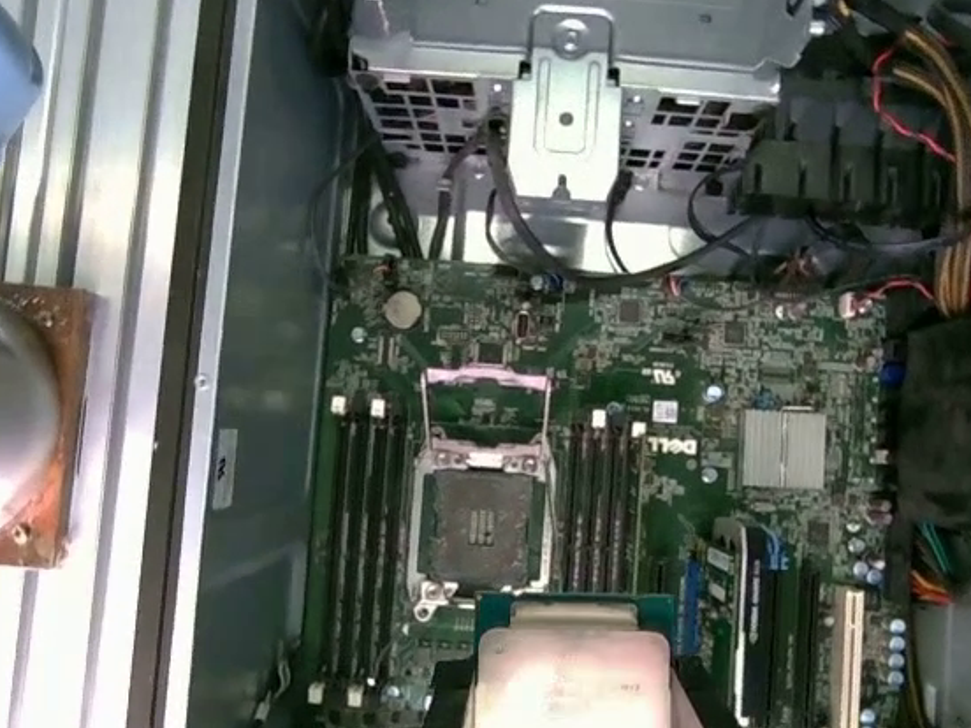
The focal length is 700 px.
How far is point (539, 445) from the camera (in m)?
0.366
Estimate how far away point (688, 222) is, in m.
0.401
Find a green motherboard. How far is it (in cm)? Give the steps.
Position in the image: (526, 435)
Edge pixels: (315, 504), (885, 524)
Apparent size = √((885 - 315)² + (524 - 504)²) = 570 px
True size ≈ 30.6 cm
Depth = focal length × true size / apparent size = 700 × 30.6 / 570 = 37.6 cm
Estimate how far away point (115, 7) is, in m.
0.413
